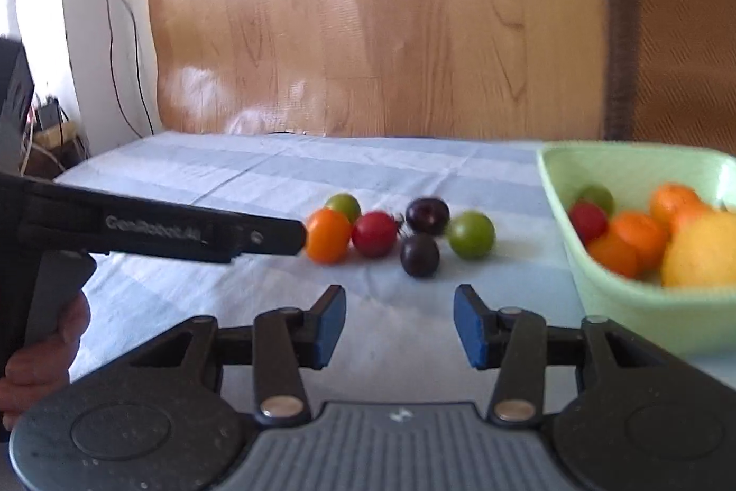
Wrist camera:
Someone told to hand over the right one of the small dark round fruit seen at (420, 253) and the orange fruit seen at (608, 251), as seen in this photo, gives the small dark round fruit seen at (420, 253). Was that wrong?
yes
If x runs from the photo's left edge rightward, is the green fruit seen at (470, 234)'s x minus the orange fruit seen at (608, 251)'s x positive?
no
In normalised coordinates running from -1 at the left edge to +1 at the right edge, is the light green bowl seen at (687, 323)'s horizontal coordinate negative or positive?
positive
